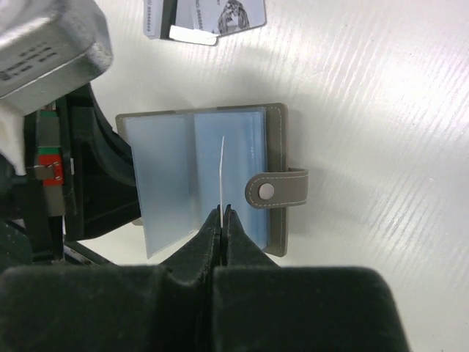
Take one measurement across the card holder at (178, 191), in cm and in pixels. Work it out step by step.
Physical span ≈ 10.5 cm
Opposite edges: (139, 189), (307, 177)
Apparent span = sqrt((307 - 139)^2 + (189 - 177)^2) = 168 px
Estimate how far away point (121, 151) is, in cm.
18.2
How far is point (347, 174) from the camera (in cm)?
19.9
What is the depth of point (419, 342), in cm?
20.6
